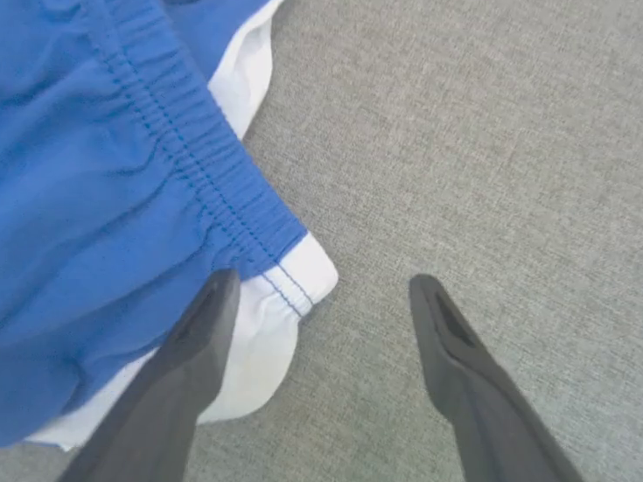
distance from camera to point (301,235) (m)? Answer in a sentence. From the lens, point (301,235) is about 0.119 meters away.
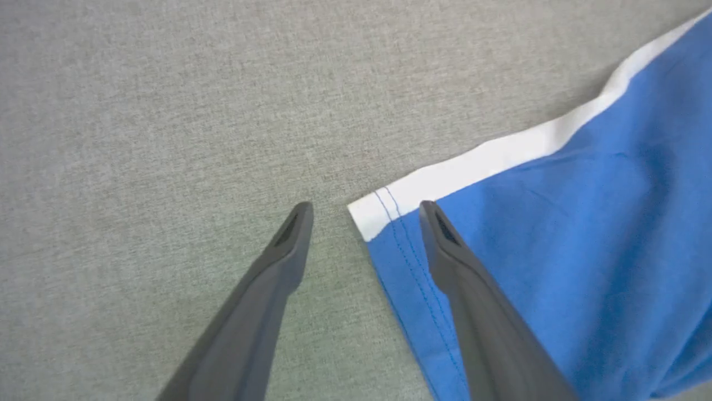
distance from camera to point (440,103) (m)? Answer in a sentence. From the lens, point (440,103) is about 0.131 meters away.
